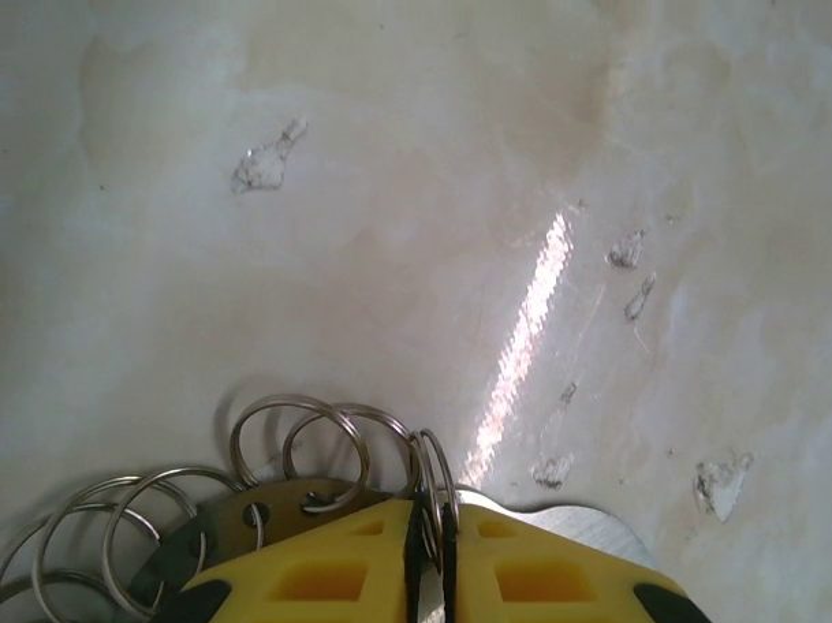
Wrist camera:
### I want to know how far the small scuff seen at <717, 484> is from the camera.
5 inches

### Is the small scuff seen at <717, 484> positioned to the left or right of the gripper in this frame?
right

